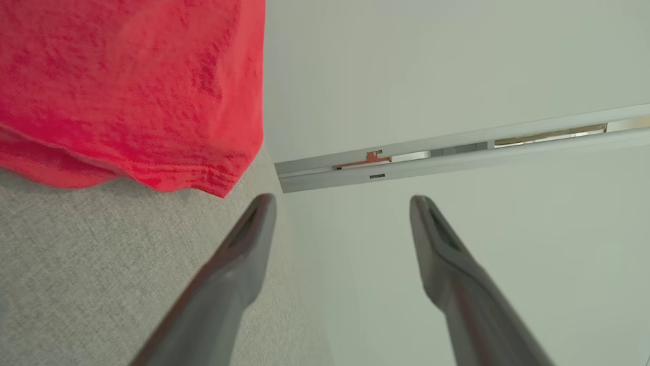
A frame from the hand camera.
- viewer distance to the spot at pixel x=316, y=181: 79 cm
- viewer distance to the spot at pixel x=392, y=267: 86 cm
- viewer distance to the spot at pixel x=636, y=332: 87 cm
